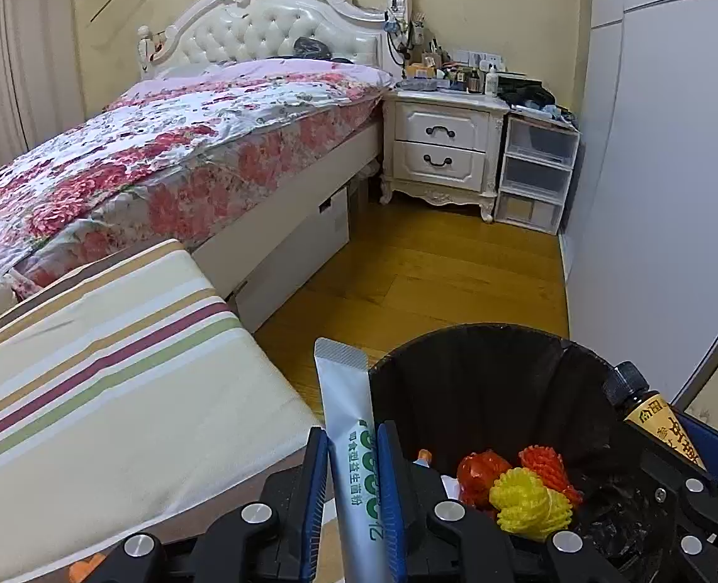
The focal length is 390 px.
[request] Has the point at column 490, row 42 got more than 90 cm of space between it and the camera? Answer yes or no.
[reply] Yes.
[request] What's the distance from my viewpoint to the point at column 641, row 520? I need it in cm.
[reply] ~19.8 cm.
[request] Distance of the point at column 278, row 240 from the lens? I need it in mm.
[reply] ~1088 mm.
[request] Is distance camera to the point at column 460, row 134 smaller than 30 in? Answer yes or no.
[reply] No.
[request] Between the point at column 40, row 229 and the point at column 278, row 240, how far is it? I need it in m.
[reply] ~0.701 m.
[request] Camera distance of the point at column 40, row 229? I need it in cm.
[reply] ~43.4 cm.
